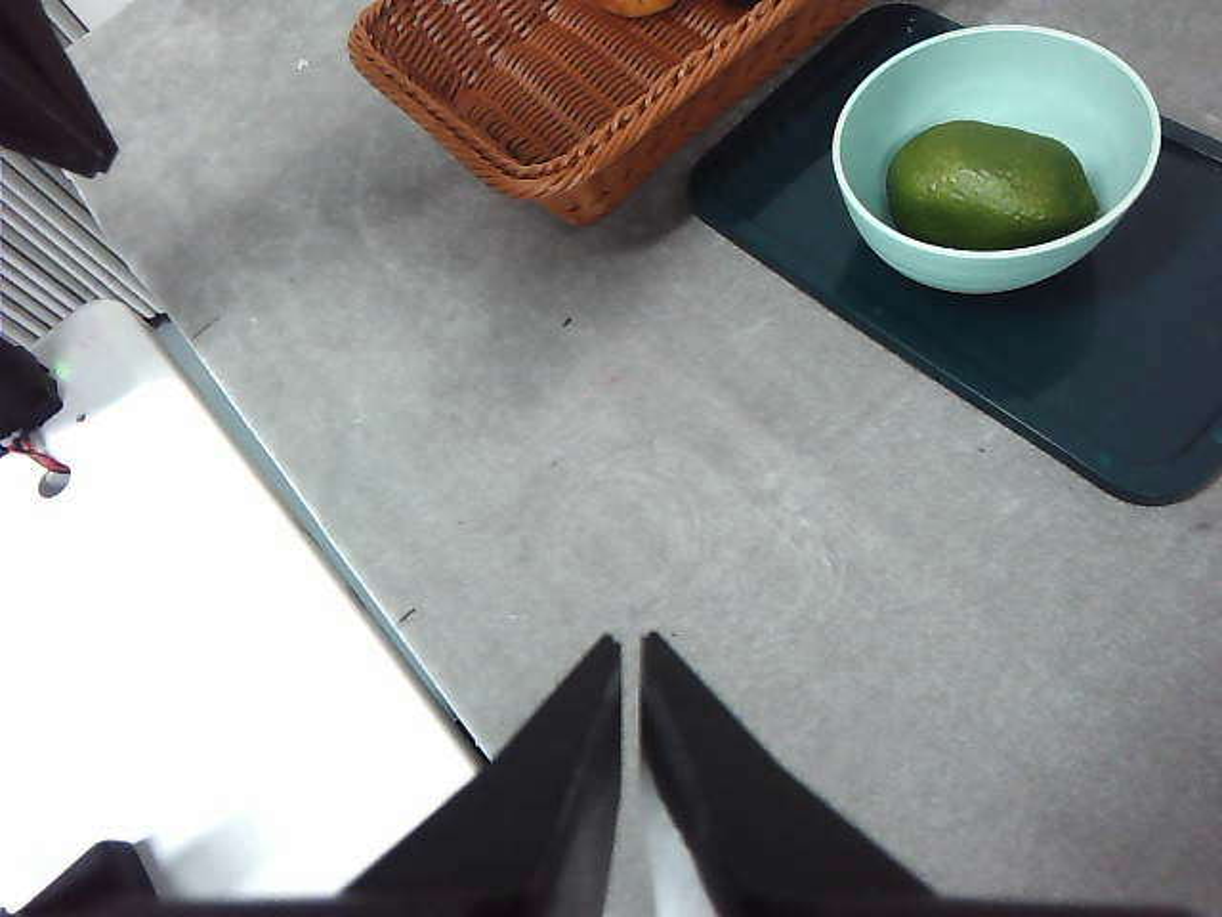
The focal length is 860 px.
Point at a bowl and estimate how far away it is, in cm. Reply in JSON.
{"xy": [898, 100], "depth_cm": 37.3}
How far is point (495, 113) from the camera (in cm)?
49.4
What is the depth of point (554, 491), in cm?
38.5
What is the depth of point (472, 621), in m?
0.367
